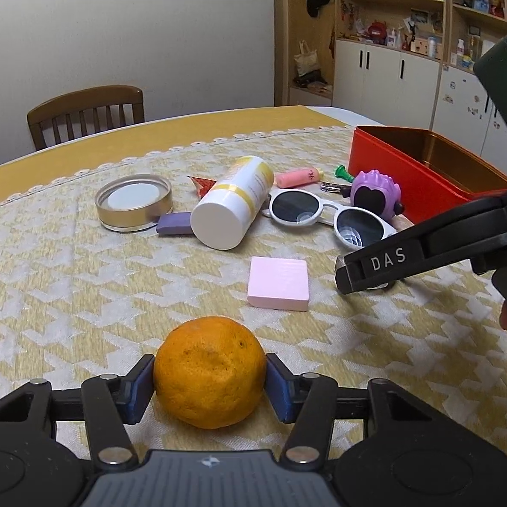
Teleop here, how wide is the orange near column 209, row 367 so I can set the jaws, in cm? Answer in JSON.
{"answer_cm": 4.8}
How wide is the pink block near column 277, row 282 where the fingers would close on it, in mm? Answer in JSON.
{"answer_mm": 41}
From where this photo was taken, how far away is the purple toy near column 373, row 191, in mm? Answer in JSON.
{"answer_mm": 262}
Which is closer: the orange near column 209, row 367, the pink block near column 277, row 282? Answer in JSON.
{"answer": "orange"}
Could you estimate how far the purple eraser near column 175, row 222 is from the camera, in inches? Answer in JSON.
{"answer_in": 10.7}
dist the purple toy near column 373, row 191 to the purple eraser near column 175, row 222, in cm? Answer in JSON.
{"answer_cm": 18.5}
